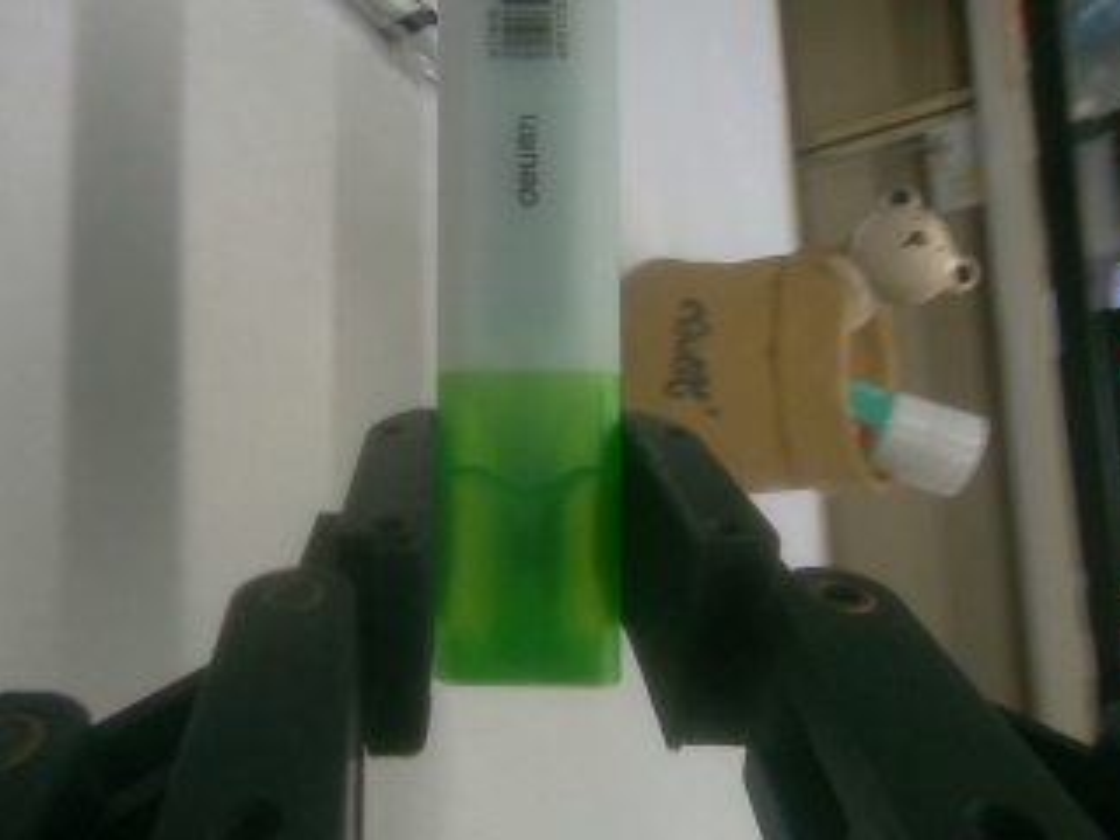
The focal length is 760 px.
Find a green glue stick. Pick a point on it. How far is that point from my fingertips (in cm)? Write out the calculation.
Where the fingertips would meet: at (517, 479), depth ≈ 11.2 cm
Green glue stick: at (526, 57), depth ≈ 8.7 cm
Forward = object depth - fingertip depth = 8.7 - 11.2 = -2.5 cm
Right of the fingertips ≈ -0.1 cm
Down from the fingertips ≈ -5.0 cm
Distance = √(forward² + right² + down²) = √((-2.5)² + (-0.1)² + (-5.0)²) = 5.6 cm
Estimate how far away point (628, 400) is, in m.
0.25
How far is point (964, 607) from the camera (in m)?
1.41
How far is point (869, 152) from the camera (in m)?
1.46
